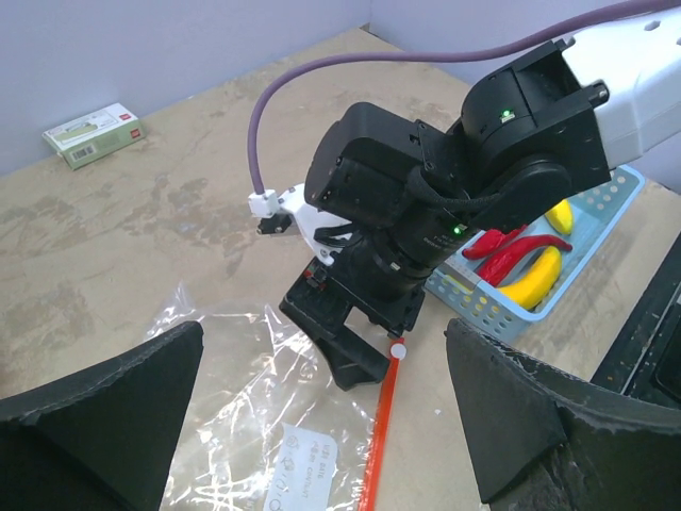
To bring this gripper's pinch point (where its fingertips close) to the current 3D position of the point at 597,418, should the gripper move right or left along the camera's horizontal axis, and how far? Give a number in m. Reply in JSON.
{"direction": "right", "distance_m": 0.047}

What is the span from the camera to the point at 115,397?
90 millimetres

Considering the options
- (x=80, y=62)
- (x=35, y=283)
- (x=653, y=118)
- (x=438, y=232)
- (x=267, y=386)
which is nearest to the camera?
(x=653, y=118)

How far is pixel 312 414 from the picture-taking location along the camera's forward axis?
15.53 inches

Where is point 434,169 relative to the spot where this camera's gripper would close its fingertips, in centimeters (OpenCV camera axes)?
(6.0, -7.7, 9.2)

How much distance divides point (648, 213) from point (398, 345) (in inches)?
17.53

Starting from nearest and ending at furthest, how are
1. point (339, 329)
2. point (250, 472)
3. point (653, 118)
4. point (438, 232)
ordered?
1. point (653, 118)
2. point (438, 232)
3. point (339, 329)
4. point (250, 472)

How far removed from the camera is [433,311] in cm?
47.2

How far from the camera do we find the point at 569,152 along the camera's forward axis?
214 millimetres

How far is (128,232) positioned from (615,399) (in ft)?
1.771

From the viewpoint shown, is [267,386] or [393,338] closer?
[393,338]

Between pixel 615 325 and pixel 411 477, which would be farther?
pixel 615 325

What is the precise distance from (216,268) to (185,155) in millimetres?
211

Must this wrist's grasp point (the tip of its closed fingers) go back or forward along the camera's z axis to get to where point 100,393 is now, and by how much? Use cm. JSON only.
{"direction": "back", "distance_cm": 6.3}

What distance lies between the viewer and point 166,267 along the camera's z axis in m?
0.482

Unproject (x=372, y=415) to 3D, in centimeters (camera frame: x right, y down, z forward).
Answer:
(2.6, 15.1, 39.8)

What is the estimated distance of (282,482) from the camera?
1.174ft

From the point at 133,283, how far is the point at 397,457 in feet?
1.109

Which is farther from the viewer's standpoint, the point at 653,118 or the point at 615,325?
the point at 615,325

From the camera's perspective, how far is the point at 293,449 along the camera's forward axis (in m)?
0.374

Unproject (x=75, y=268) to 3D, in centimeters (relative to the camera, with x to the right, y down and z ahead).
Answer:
(-31.2, 1.1, 47.2)

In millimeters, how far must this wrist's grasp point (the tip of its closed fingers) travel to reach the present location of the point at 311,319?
168

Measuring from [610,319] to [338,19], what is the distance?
73.8 cm

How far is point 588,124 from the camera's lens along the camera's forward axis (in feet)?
0.659

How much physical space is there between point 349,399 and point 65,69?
555mm

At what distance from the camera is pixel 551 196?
22.3 cm

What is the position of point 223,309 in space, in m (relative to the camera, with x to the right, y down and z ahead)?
(-0.134, 0.055, 0.454)
